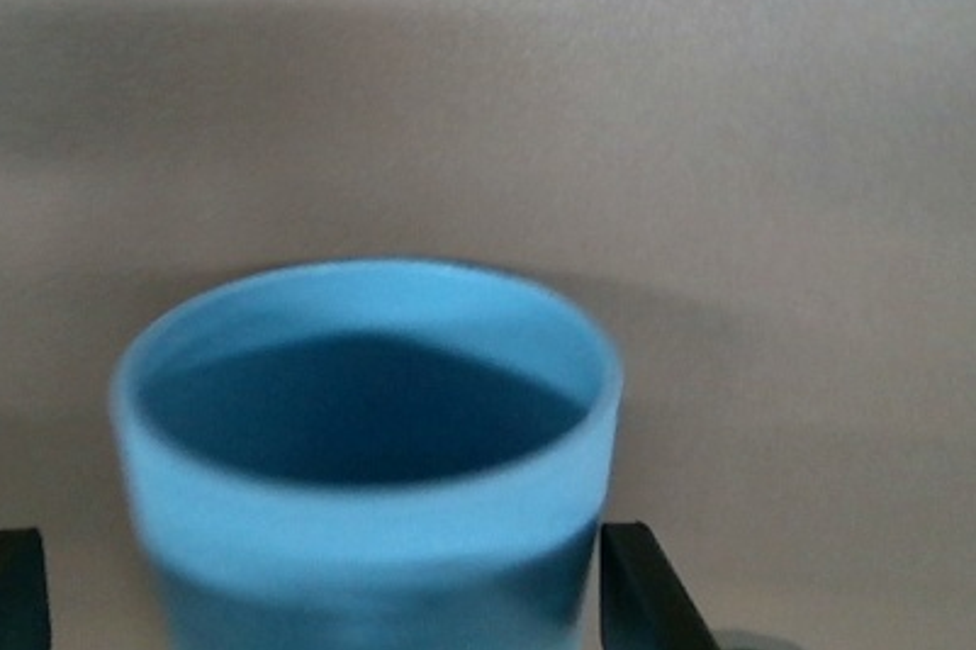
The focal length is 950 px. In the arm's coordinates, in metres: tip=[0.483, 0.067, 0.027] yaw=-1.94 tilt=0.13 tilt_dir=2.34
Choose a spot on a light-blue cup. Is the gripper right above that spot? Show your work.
Light-blue cup: pixel (368, 444)
Where the gripper would land: (326, 548)
Error right in the image: about 0.005 m
Error up in the image: about 0.006 m
Image right, in the arm's axes = (cos(yaw), sin(yaw)) = (cos(-1.94), sin(-1.94)) = (-0.361, -0.933)
Image up, in the arm's axes = (-sin(yaw), cos(yaw)) = (0.933, -0.361)
Move = error right * image right + error up * image up = 0.005 * (-0.361, -0.933) + 0.006 * (0.933, -0.361) = (0.004, -0.007) m
Target = tip + move = (0.483, 0.067) + (0.004, -0.007) = (0.487, 0.060) m
Length of the move = sqrt(0.004^2 + (-0.007)^2) = 0.008 m
Lined up (within 0.02 m)? 0.008 < 0.02, so yes
